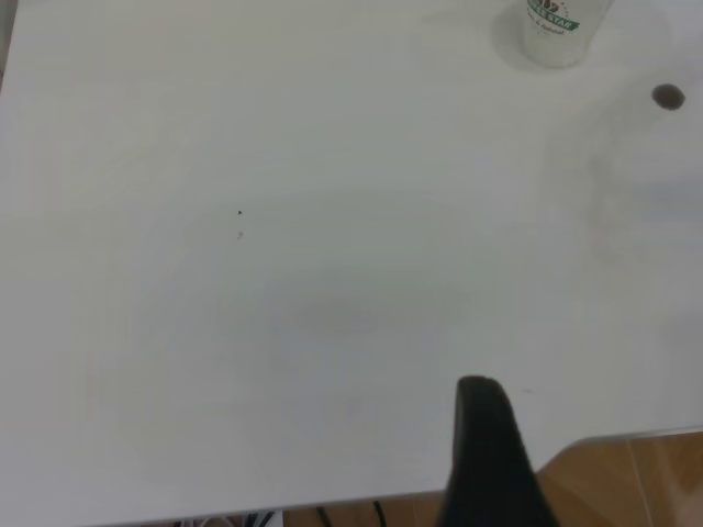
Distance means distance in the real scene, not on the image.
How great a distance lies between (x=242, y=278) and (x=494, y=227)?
0.201 metres

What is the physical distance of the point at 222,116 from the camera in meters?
0.586

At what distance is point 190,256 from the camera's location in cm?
52.9

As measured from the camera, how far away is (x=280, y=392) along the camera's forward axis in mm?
480

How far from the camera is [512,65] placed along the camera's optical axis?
59.9 cm

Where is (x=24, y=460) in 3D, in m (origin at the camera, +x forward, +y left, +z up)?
(0.465, 0.229, -0.130)

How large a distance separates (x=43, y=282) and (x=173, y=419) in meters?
0.156

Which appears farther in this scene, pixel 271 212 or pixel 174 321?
pixel 271 212

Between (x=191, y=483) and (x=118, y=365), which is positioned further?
(x=118, y=365)

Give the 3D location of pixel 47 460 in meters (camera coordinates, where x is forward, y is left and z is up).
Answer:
(0.465, 0.213, -0.130)

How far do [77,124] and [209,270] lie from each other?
19.1 cm

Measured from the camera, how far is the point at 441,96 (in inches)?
23.14

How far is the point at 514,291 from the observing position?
50.6 cm

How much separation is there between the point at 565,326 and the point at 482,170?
14.6 cm

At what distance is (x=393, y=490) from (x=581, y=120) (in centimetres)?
34.1

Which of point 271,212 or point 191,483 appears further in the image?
point 271,212

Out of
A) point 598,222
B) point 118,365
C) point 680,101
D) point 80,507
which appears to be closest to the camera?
point 80,507

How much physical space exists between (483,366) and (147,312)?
0.253m

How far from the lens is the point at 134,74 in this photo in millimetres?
610

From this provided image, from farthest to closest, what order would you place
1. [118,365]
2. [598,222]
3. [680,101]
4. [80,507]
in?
[680,101]
[598,222]
[118,365]
[80,507]

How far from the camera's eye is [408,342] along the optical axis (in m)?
0.493

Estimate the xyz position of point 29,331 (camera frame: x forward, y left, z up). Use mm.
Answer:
(506, 246, -44)

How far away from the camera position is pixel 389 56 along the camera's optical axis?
60.9cm
